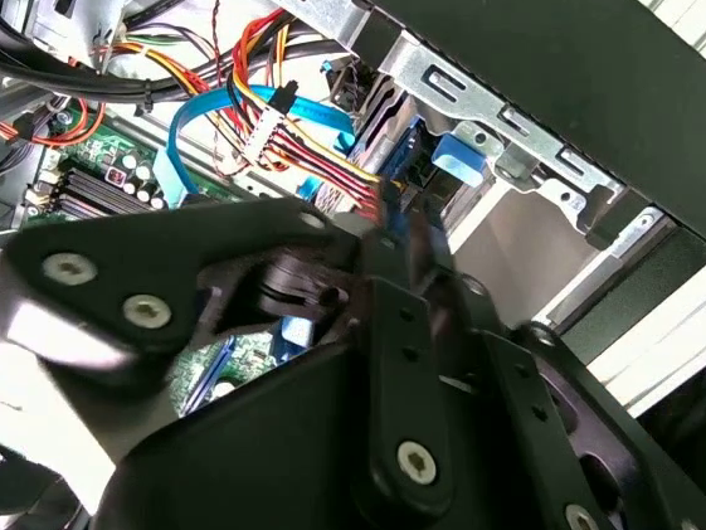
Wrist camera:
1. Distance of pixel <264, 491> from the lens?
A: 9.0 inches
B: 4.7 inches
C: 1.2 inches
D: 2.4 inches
D
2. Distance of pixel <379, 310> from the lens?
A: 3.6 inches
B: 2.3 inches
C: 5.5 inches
A
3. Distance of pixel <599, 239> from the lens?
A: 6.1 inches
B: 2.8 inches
A
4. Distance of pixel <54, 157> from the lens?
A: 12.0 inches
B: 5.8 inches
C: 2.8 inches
A
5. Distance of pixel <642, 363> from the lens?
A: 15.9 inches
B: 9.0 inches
A
